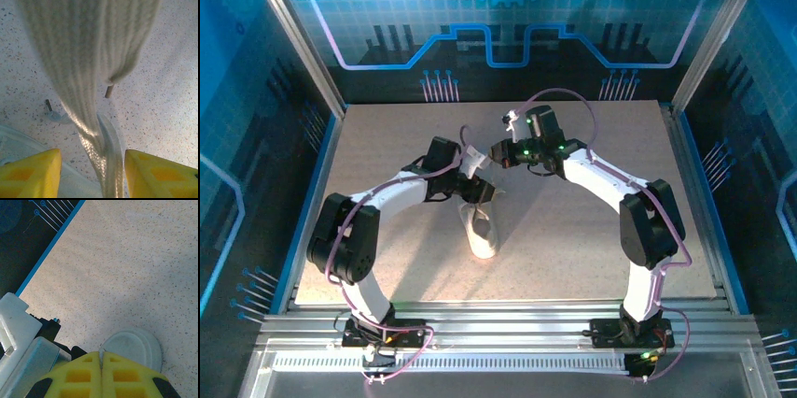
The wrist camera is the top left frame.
distance from camera to pixel (8, 23), in meters? A rough figure will do.

roughly 0.19 m

distance from camera to pixel (167, 182), in meters? A rough figure will do.

roughly 0.06 m

distance from camera to pixel (6, 59), in meters? A rough figure will do.

roughly 0.18 m

distance from camera to pixel (25, 60), in meters? A rough figure will do.

roughly 0.19 m

distance from camera to pixel (175, 158), in meters? A rough figure will do.

roughly 0.25 m

